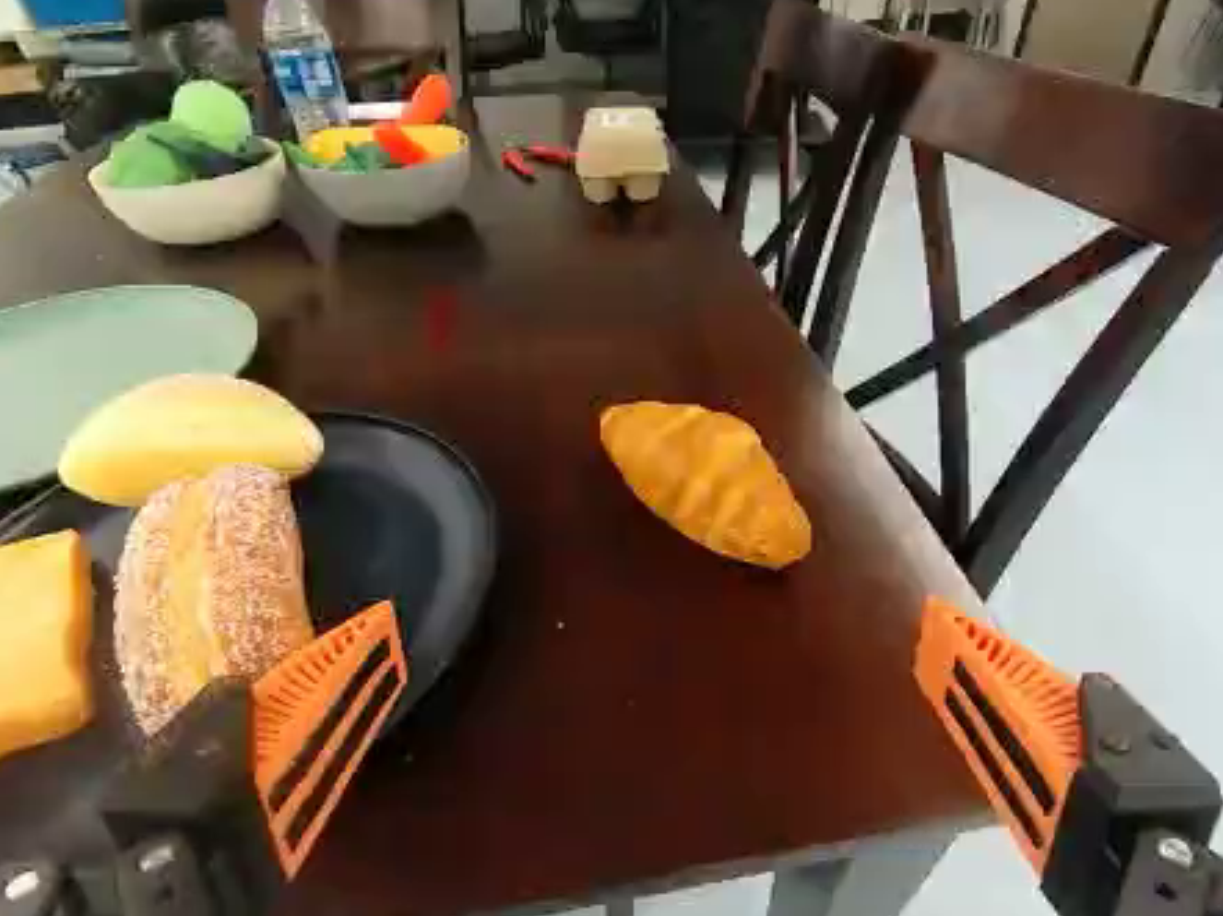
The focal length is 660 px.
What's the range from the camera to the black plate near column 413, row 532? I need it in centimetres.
33.6 cm
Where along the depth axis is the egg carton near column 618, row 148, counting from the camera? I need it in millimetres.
680 mm
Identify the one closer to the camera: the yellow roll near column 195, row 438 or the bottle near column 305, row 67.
the yellow roll
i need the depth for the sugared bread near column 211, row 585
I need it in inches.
9.4 in
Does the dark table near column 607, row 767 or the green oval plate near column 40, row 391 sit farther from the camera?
the green oval plate
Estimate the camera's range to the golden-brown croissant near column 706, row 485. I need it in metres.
0.317 m
